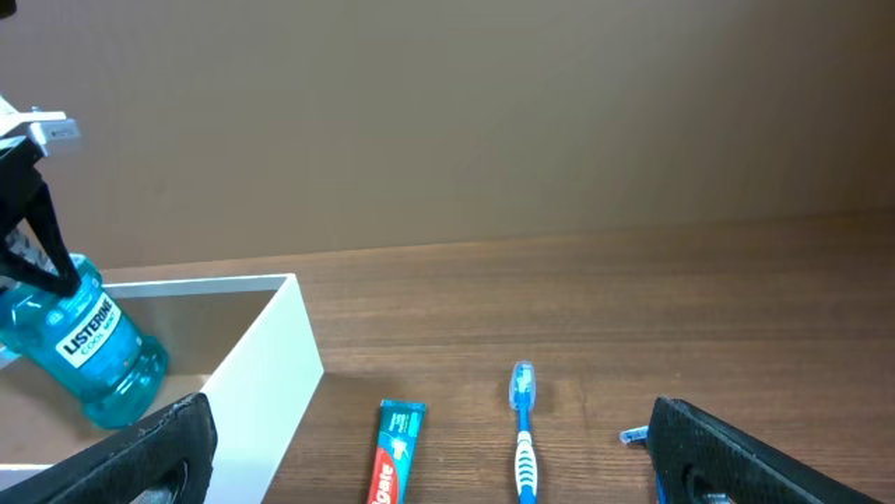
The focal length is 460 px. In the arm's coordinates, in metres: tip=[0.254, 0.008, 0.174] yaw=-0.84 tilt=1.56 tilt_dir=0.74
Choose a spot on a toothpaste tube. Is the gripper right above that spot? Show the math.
Toothpaste tube: pixel (402, 413)
Going straight down, the gripper lands: below the picture
Gap right in the picture ~ -0.052 m
Gap up in the picture ~ 0.181 m
Picture right, in the arm's axes = (cos(yaw), sin(yaw)) = (cos(-0.84), sin(-0.84)) = (0.667, -0.745)
Picture up, in the arm's axes = (-sin(yaw), cos(yaw)) = (0.745, 0.667)
Move = gap right * picture right + gap up * picture up = -0.052 * (0.667, -0.745) + 0.181 * (0.745, 0.667) = (0.100, 0.159) m
Target = tip + move = (0.254, 0.008) + (0.100, 0.159) = (0.354, 0.167) m
Length of the move = sqrt(0.100**2 + 0.159**2) = 0.188 m
Lined up (within 0.02 m)? 0.188 >= 0.02, so no
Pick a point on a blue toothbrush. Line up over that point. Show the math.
Blue toothbrush: pixel (523, 371)
Going straight down, the gripper lands: below the picture
Gap right in the picture ~ 0.041 m
Gap up in the picture ~ 0.201 m
Picture right, in the arm's axes = (cos(yaw), sin(yaw)) = (cos(-0.84), sin(-0.84)) = (0.667, -0.745)
Picture up, in the arm's axes = (-sin(yaw), cos(yaw)) = (0.745, 0.667)
Move = gap right * picture right + gap up * picture up = 0.041 * (0.667, -0.745) + 0.201 * (0.745, 0.667) = (0.177, 0.104) m
Target = tip + move = (0.254, 0.008) + (0.177, 0.104) = (0.431, 0.112) m
Length of the move = sqrt(0.177**2 + 0.104**2) = 0.205 m
Already lined up (within 0.02 m)? 0.205 >= 0.02, so no
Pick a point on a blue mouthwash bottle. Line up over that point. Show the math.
Blue mouthwash bottle: pixel (76, 333)
Going straight down, the gripper lands: below the picture
Gap right in the picture ~ -0.271 m
Gap up in the picture ~ 0.186 m
Picture right, in the arm's axes = (cos(yaw), sin(yaw)) = (cos(-0.84), sin(-0.84)) = (0.667, -0.745)
Picture up, in the arm's axes = (-sin(yaw), cos(yaw)) = (0.745, 0.667)
Move = gap right * picture right + gap up * picture up = -0.271 * (0.667, -0.745) + 0.186 * (0.745, 0.667) = (-0.042, 0.326) m
Target = tip + move = (0.254, 0.008) + (-0.042, 0.326) = (0.212, 0.334) m
Length of the move = sqrt((-0.042)**2 + 0.326**2) = 0.329 m
Already lined up (within 0.02 m)? 0.329 >= 0.02, so no
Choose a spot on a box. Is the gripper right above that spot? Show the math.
Box: pixel (228, 324)
Going straight down, the gripper lands: below the picture
Gap right in the picture ~ -0.202 m
Gap up in the picture ~ 0.250 m
Picture right, in the arm's axes = (cos(yaw), sin(yaw)) = (cos(-0.84), sin(-0.84)) = (0.667, -0.745)
Picture up, in the arm's axes = (-sin(yaw), cos(yaw)) = (0.745, 0.667)
Move = gap right * picture right + gap up * picture up = -0.202 * (0.667, -0.745) + 0.250 * (0.745, 0.667) = (0.052, 0.317) m
Target = tip + move = (0.254, 0.008) + (0.052, 0.317) = (0.306, 0.325) m
Length of the move = sqrt(0.052**2 + 0.317**2) = 0.321 m
Lined up (within 0.02 m)? 0.321 >= 0.02, so no
